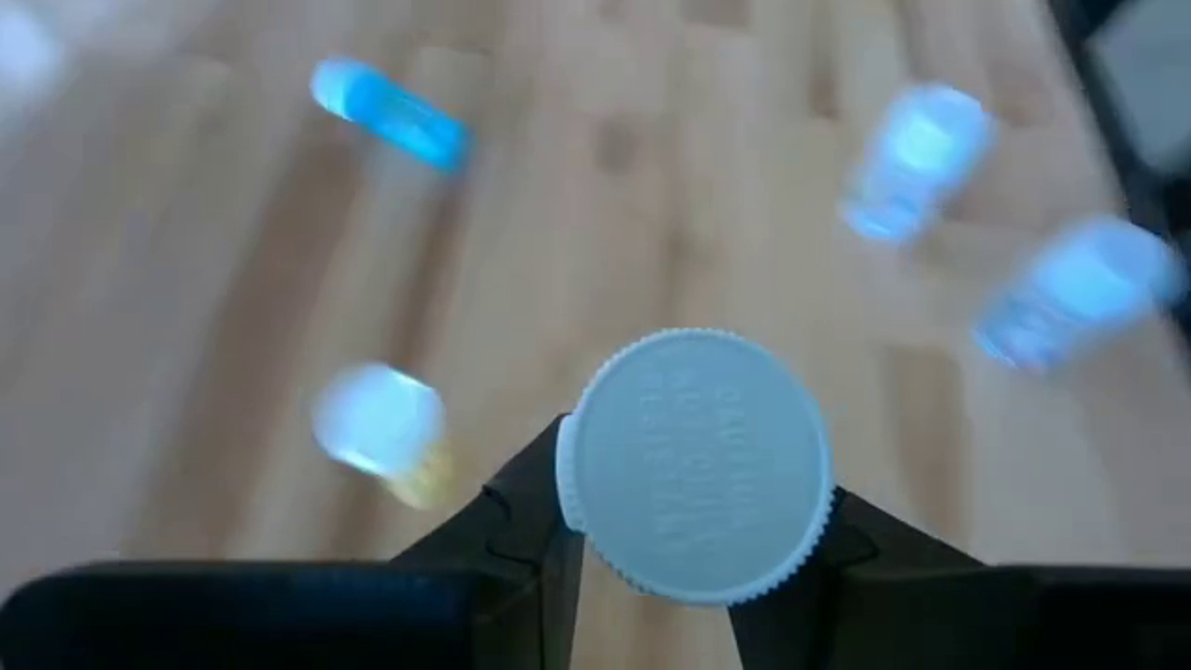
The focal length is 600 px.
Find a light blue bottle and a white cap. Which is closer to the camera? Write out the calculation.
Light blue bottle: at (358, 93), depth ≈ 27.0 cm
White cap: at (693, 473), depth ≈ 6.2 cm
Compare the depths: 6.2 < 27.0
Closer to the camera: white cap
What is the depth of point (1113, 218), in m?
0.295
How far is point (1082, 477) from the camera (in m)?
0.230
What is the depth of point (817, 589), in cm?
6.3
